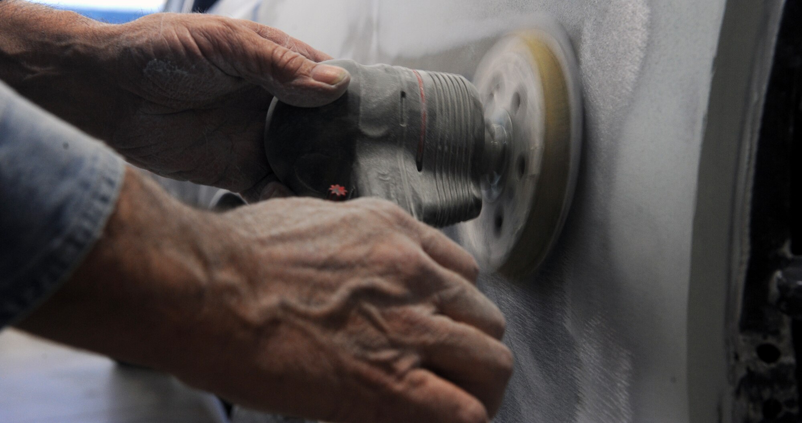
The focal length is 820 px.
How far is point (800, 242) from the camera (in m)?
0.357
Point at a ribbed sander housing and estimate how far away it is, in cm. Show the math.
Location: (386, 143)
Opposite edges: (264, 135), (483, 148)
Size in the image = √((483 - 264)² + (148 - 135)²) = 219 px
Real size ≈ 12.4 cm
Distance from the camera = focal length · real size / size in the image = 820 · 12.4 / 219 = 46.4 cm
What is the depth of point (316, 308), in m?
0.354
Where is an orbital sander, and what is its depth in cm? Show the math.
Location: (450, 146)
Opposite edges: (264, 142), (577, 149)
Size in the image = √((577 - 264)² + (149 - 142)²) = 313 px
Real size ≈ 17.9 cm
Distance from the camera = focal length · real size / size in the image = 820 · 17.9 / 313 = 46.9 cm
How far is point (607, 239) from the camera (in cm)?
41.3
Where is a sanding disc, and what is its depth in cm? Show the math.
Location: (531, 150)
Opposite edges: (511, 275), (543, 27)
Size in the image = √((543 - 511)² + (275 - 27)²) = 250 px
Real size ≈ 14.3 cm
Distance from the camera = focal length · real size / size in the image = 820 · 14.3 / 250 = 46.9 cm
